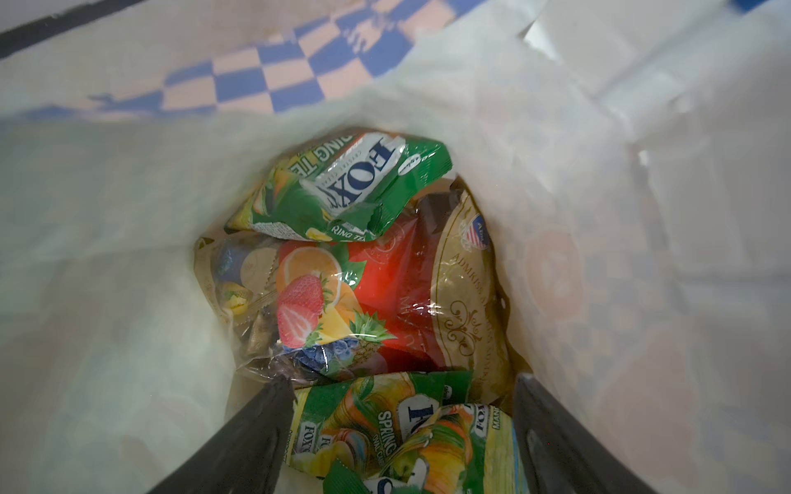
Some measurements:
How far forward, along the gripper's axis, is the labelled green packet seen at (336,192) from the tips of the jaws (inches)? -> 4.4
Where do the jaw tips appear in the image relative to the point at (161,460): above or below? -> above
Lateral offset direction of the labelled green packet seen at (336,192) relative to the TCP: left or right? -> left
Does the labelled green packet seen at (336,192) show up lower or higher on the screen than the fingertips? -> higher
